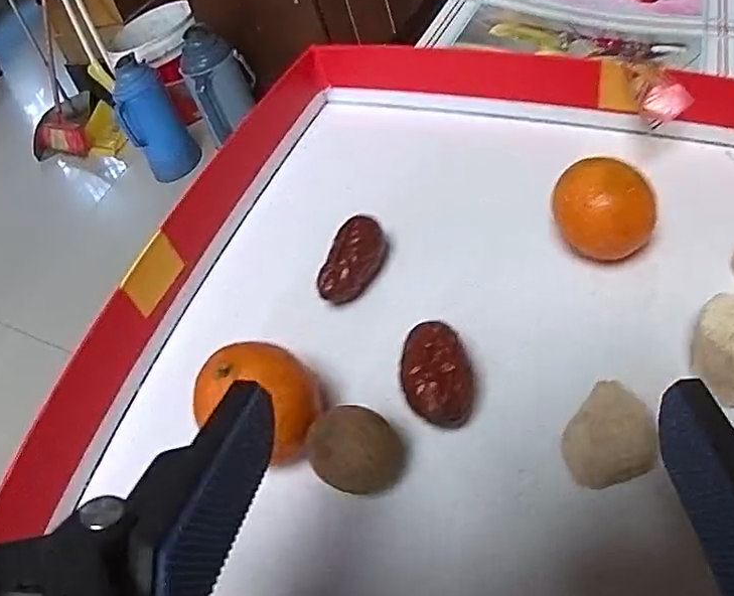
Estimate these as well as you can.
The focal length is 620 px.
Is the spot at pixel (606,98) at less than 9.5 cm from the camera? no
Which one's nearer, the spot at pixel (686,269) or the spot at pixel (178,528)? spot at pixel (178,528)
Note to self: check how much farther the spot at pixel (60,208) is from the camera than the spot at pixel (18,427). Measure in cm. Number only. 51.0
From this vantage point, how far off is the spot at pixel (427,541)? Measure in cm. Number only. 14.7
depth of the spot at pixel (23,517)
Measure in cm. Number only. 15.9
